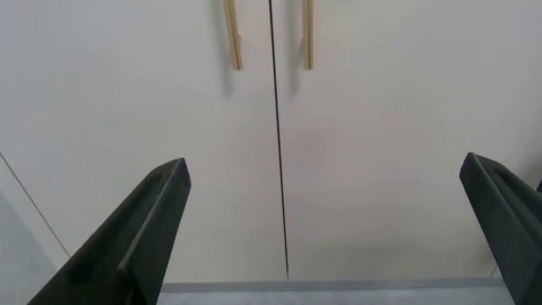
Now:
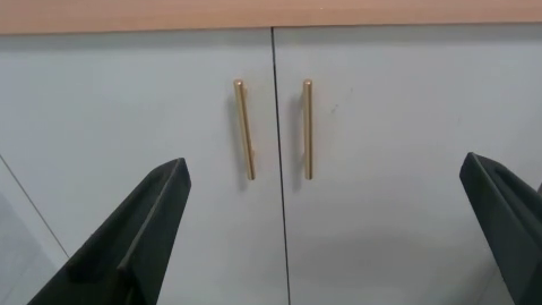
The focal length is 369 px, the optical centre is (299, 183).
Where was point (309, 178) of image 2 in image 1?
[309, 69]
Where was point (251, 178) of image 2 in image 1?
[238, 69]
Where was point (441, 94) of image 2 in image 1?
out of view
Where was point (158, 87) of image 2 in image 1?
out of view
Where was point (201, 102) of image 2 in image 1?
out of view
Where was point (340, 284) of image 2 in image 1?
[344, 228]
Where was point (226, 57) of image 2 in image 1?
out of view
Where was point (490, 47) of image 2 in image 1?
out of view
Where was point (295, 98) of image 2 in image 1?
out of view
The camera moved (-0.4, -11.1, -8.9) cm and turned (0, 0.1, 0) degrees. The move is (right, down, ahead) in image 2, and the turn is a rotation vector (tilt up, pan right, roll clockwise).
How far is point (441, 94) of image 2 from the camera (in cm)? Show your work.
Same point in image 1: out of view, so can't triangulate
Depth: about 41.5 cm
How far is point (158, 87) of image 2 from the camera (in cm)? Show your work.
Same point in image 1: out of view, so can't triangulate
Depth: about 39.7 cm
